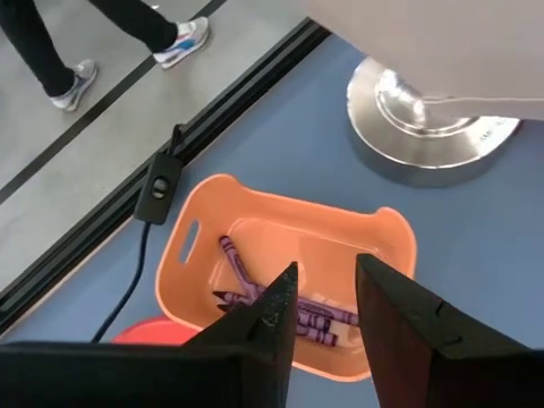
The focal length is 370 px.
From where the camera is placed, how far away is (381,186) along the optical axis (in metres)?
0.29

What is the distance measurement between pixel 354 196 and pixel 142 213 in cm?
17.3

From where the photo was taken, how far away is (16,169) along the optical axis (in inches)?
62.12

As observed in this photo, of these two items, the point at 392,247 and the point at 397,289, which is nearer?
the point at 397,289

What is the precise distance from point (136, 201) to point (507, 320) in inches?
11.87

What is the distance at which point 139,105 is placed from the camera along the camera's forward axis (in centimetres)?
150.4

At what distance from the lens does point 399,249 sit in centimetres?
22.8

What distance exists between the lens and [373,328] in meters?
0.09

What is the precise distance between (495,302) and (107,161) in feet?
4.79

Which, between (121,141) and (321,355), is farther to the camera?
(121,141)

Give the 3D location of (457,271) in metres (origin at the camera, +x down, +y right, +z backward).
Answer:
(0.047, 0.129, -0.251)

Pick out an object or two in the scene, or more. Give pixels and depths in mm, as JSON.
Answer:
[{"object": "orange tray", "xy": [372, 231], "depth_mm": 249}]

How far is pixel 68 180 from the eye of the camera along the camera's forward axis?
1.46 m

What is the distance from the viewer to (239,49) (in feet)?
4.81

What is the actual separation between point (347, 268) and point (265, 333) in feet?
0.71

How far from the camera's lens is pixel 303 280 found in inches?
10.78

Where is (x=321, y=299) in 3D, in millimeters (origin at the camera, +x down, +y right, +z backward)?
(70, 36, -265)
